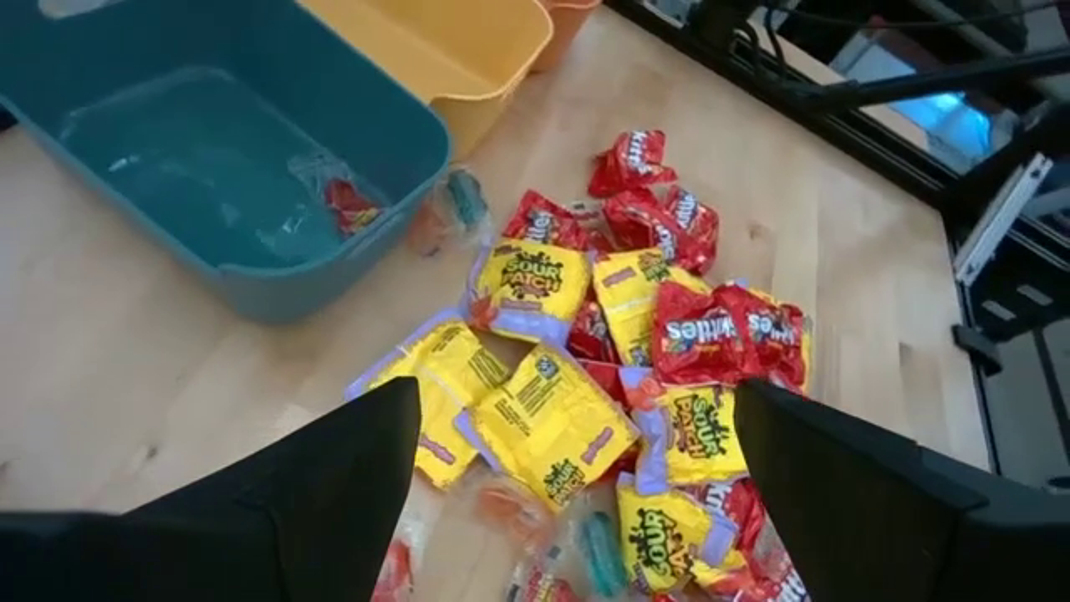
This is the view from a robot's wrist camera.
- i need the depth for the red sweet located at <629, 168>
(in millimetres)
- 434 millimetres.
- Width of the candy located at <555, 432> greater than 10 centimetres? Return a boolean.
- False
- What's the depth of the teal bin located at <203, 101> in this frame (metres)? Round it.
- 0.34 metres.
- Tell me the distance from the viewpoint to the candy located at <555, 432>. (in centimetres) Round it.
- 30 centimetres.
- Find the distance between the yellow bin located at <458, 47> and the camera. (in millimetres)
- 436 millimetres.
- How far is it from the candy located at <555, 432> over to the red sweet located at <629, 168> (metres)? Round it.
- 0.23 metres.
